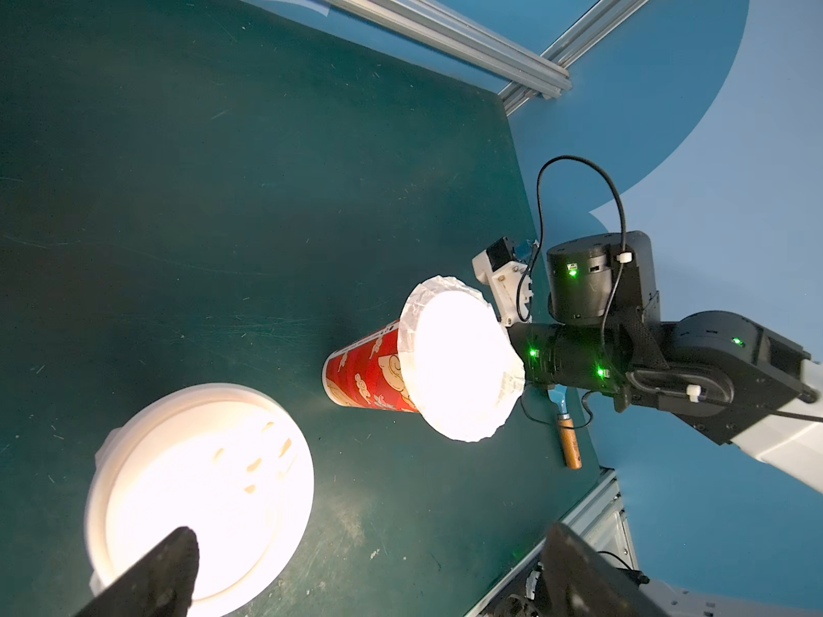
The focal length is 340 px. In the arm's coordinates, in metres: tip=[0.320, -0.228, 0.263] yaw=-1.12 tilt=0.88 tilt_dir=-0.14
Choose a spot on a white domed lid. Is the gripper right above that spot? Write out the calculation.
White domed lid: at (203, 491)
Spot straight below the gripper: (278, 486)
Error right in the image ≈ -0.031 m
Error up in the image ≈ 0.000 m
Image right, in the arm's axes = (cos(yaw), sin(yaw)) = (cos(-1.12), sin(-1.12)) = (0.436, -0.900)
Image up, in the arm's axes = (-sin(yaw), cos(yaw)) = (0.900, 0.436)
Move = error right × image right + error up × image up = -0.031 × (0.436, -0.900) + 0.000 × (0.900, 0.436) = (-0.014, 0.028) m
Goal = tip + move = (0.320, -0.228) + (-0.014, 0.028) = (0.306, -0.200) m
Length of the move = √((-0.014)² + 0.028²) = 0.031 m
Lined up (within 0.02 m)? 0.031 ≥ 0.02, so no
